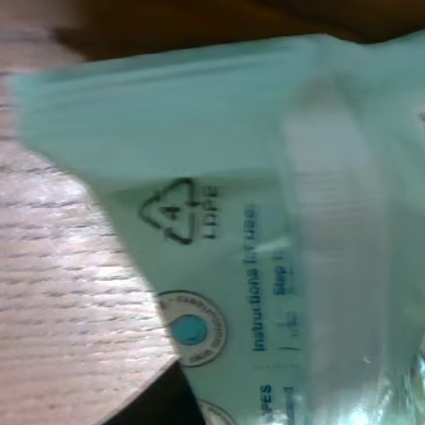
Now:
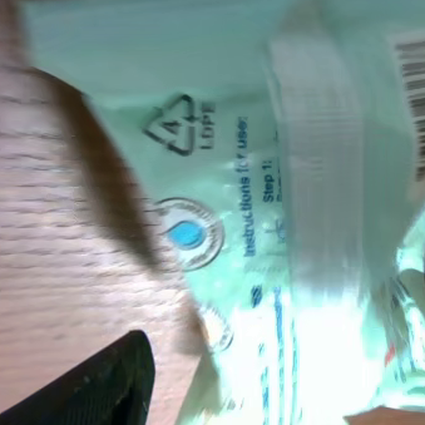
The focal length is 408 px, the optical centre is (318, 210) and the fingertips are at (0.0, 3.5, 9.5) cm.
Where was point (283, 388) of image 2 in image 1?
out of view
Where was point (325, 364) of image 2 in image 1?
out of view
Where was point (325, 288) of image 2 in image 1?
[344, 388]
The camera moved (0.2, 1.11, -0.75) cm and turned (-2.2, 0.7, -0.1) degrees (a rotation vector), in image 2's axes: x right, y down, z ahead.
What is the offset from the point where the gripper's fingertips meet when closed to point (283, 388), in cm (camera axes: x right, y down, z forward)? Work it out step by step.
Match in image 1: out of view, so can't triangulate
Estimated depth ~ 8.7 cm
Right of the camera = (x - centre x) * depth / focal length = (283 - 318) * 8.7 / 408 = -0.7 cm
Down from the camera = (y - centre y) * depth / focal length = (388 - 210) * 8.7 / 408 = 3.8 cm
From the fingertips = (right, down, depth) - fingertips = (-0.7, 3.8, 8.7) - (0.0, 3.5, 9.5) = (-0.7, 0.3, -0.8) cm
If I closed now, would that point be between the fingertips? yes
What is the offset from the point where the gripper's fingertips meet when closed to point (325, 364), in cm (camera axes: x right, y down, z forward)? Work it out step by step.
Match in image 1: out of view, so can't triangulate
Estimated depth ~ 8.6 cm
Right of the camera = (x - centre x) * depth / focal length = (325 - 318) * 8.6 / 408 = 0.1 cm
Down from the camera = (y - centre y) * depth / focal length = (364 - 210) * 8.6 / 408 = 3.2 cm
From the fingertips = (right, down, depth) - fingertips = (0.1, 3.2, 8.6) - (0.0, 3.5, 9.5) = (0.1, -0.3, -0.9) cm
If I closed now, would that point be between the fingertips? yes
